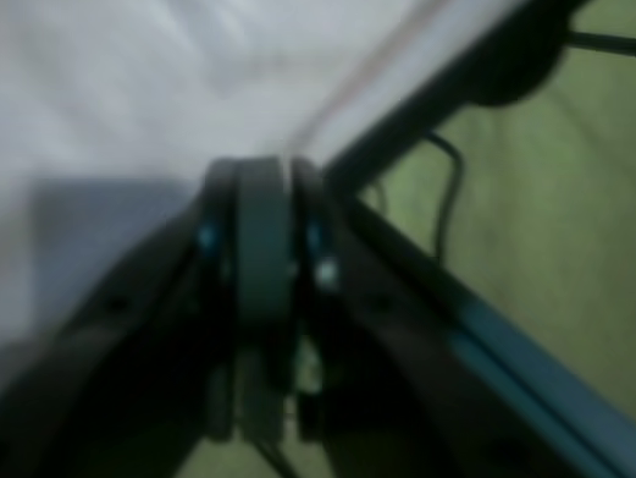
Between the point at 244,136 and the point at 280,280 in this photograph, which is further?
the point at 244,136

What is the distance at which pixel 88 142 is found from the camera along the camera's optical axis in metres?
0.12

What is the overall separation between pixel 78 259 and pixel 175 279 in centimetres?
5.2

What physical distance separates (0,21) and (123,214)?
4.2cm

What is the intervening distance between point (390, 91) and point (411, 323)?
7.0 cm

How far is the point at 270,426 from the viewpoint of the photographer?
10.4cm

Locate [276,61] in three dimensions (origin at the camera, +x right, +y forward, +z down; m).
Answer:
(-0.008, 0.128, -0.034)

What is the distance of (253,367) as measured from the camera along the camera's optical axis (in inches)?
3.87

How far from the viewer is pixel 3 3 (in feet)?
0.35

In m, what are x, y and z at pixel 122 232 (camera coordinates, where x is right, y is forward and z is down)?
(-0.040, 0.131, -0.001)

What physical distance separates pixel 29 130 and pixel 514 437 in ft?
0.32

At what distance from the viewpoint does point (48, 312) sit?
13.3 cm

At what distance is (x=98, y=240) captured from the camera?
0.428 feet

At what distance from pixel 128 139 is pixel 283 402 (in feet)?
0.19

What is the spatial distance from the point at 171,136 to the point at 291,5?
33mm

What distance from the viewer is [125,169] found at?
12.6cm

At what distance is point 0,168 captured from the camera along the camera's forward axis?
118 millimetres

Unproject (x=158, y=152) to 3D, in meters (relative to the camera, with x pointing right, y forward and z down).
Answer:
(-0.031, 0.127, -0.017)

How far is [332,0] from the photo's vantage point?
12.6 centimetres
